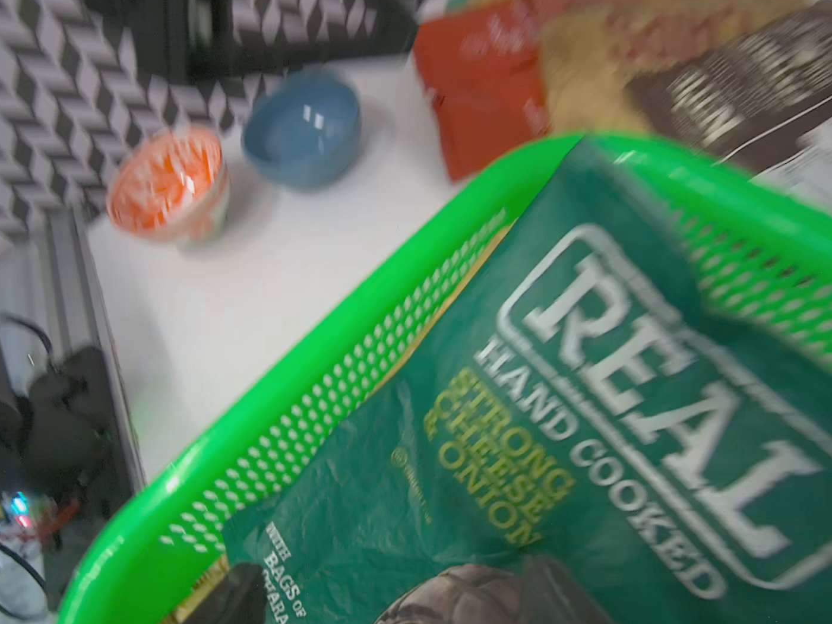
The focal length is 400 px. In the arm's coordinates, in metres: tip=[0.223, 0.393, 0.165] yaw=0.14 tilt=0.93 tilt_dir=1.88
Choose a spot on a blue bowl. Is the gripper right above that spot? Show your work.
Blue bowl: at (304, 126)
Spot straight below the gripper: (433, 563)
Offset right in the image ≈ -0.105 m
Offset up in the image ≈ 0.370 m
Image right, in the arm's axes = (cos(yaw), sin(yaw)) = (cos(0.14), sin(0.14)) = (0.990, 0.140)
Image up, in the arm's axes = (-sin(yaw), cos(yaw)) = (-0.140, 0.990)
Move = offset right · image right + offset up · image up = -0.105 · (0.990, 0.140) + 0.370 · (-0.140, 0.990) = (-0.156, 0.352) m
Target = tip + move = (0.223, 0.393) + (-0.156, 0.352) = (0.067, 0.745) m
Distance to move = √((-0.156)² + 0.352²) = 0.385 m
Lined up (within 0.02 m)? 0.385 ≥ 0.02, so no
